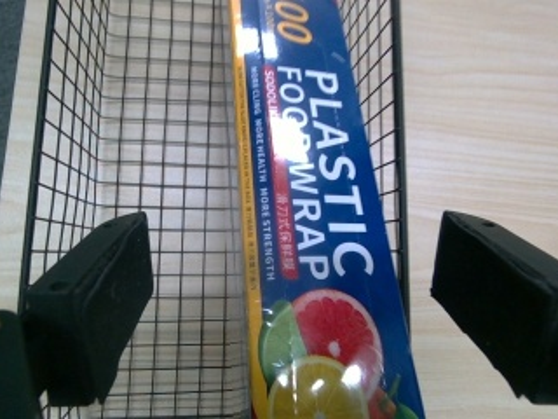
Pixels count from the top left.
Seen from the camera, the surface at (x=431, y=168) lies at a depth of 9.9 inches.
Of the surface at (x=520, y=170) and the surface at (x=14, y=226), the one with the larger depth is the surface at (x=520, y=170).
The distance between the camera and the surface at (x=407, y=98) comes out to 9.9 inches.
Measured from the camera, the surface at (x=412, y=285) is 9.4 inches away.
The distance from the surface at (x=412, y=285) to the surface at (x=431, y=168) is 3.0 inches.
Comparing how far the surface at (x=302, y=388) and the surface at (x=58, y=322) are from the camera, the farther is the surface at (x=302, y=388).
